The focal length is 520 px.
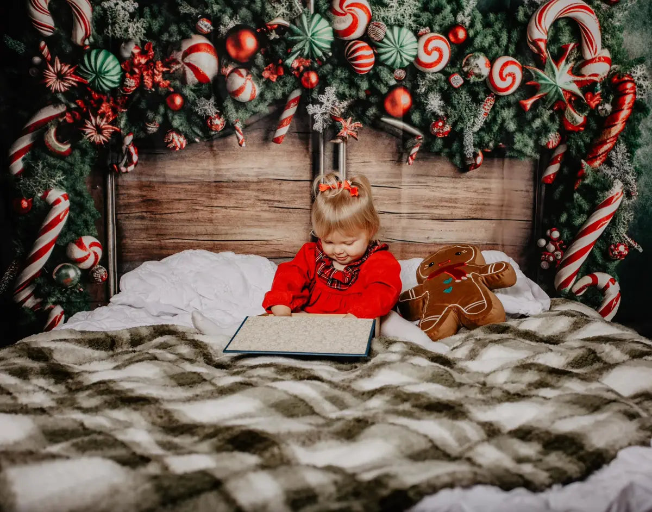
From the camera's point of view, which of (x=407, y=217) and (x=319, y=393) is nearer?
(x=319, y=393)

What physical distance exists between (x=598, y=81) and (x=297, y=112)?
139 cm

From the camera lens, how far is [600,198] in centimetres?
246

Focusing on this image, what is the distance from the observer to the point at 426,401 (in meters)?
1.16

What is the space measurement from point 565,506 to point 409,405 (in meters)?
0.38

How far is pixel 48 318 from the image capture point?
252 centimetres

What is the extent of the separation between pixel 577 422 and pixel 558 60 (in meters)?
1.91

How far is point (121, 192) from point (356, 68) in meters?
1.26

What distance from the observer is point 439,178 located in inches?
100.0

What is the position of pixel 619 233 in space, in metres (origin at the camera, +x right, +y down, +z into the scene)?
(1.40, -0.11, 2.49)

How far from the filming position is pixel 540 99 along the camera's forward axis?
7.97ft

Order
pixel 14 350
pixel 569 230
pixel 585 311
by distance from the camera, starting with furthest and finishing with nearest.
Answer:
pixel 569 230, pixel 585 311, pixel 14 350

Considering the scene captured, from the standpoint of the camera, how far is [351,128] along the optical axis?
2.47m

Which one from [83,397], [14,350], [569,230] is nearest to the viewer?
[83,397]

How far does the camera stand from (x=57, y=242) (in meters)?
2.47

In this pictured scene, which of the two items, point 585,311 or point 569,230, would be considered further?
point 569,230

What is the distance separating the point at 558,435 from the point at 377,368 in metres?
0.49

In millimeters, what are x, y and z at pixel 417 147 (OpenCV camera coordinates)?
(435, -515, 2492)

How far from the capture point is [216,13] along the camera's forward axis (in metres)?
2.35

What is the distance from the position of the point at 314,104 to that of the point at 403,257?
0.86 m

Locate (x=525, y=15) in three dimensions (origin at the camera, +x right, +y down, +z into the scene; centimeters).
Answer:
(90, -108, 237)

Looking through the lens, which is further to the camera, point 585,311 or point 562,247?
point 562,247

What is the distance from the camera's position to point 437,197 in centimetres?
256
